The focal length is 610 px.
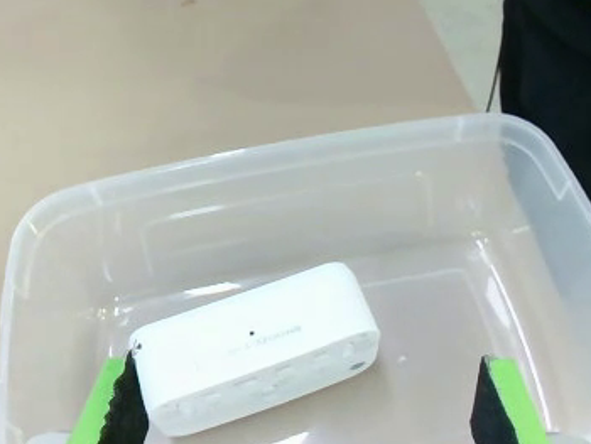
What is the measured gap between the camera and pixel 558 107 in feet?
2.22

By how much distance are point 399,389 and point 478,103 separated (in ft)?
5.00

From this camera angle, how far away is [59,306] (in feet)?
1.20

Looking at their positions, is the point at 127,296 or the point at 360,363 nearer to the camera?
the point at 360,363

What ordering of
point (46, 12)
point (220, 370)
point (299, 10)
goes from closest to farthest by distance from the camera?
point (220, 370)
point (299, 10)
point (46, 12)

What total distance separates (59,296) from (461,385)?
261mm

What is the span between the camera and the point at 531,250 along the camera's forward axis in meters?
0.39

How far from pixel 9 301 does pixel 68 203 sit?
71 mm

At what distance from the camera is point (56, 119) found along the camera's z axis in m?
0.54

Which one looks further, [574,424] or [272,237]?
[272,237]

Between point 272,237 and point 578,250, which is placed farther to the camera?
point 272,237

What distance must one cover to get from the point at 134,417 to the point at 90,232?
0.26 metres

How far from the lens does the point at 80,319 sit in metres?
0.39

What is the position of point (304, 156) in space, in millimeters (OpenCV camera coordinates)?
(6, -39, 363)

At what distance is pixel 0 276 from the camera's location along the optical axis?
0.44m

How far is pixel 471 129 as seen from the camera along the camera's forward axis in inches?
14.23

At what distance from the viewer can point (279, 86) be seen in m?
0.54

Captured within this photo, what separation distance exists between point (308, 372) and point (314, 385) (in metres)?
0.02

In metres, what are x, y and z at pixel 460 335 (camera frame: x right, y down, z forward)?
(0.109, 0.075, 0.390)

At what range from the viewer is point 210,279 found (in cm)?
42.2

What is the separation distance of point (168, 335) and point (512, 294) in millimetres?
233

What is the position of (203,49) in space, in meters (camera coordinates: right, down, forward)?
(-0.090, -0.169, 0.579)

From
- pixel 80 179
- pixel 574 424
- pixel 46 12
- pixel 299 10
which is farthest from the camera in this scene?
pixel 46 12
